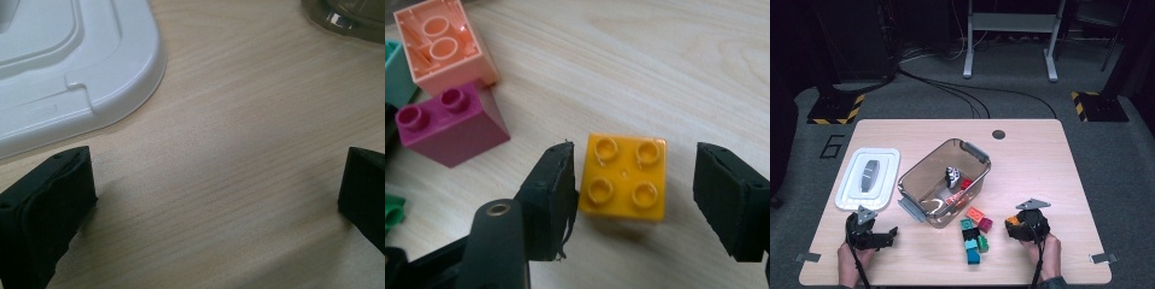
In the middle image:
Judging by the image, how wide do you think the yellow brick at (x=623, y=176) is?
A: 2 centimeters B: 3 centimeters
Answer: B: 3 centimeters
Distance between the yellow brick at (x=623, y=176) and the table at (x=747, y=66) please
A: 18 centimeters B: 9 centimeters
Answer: B: 9 centimeters
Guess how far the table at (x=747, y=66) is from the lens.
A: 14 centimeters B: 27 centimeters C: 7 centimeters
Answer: A: 14 centimeters
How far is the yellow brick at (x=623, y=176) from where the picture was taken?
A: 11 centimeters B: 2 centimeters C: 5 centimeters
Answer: A: 11 centimeters
